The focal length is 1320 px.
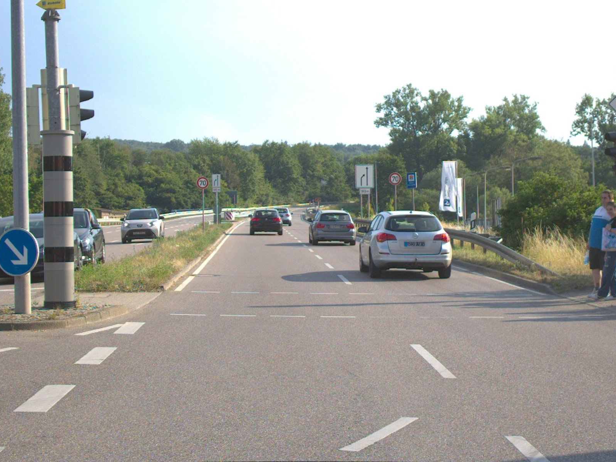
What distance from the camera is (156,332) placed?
15.9 metres

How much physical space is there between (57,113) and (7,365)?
24.1ft

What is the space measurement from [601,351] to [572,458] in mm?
6178

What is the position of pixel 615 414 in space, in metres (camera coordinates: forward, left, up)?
(9.85, -2.29, -1.36)

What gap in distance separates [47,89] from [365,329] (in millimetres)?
5814

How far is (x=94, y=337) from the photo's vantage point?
1509 centimetres

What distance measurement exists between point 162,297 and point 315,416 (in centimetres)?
1210

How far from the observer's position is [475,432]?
8961 millimetres

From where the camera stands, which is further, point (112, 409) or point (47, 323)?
point (47, 323)

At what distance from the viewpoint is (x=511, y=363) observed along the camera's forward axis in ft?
42.8

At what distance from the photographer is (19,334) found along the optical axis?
1536 cm

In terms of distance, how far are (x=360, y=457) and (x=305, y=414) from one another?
1882 millimetres

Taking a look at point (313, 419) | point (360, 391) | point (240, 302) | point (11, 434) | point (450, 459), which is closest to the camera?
point (450, 459)

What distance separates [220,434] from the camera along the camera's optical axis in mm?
8924

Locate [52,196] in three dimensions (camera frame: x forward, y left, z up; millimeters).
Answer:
(16788, 3263, 434)

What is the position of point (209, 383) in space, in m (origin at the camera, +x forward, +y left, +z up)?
(11.48, 0.86, -1.32)

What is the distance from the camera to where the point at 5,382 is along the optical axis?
37.4 feet

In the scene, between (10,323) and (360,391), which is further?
(10,323)

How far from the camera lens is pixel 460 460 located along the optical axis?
799cm

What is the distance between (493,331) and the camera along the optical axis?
16.4 metres

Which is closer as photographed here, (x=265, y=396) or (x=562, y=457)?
(x=562, y=457)

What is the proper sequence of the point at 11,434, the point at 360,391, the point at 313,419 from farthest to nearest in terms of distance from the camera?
the point at 360,391 → the point at 313,419 → the point at 11,434

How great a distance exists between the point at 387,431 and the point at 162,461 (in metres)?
1.80
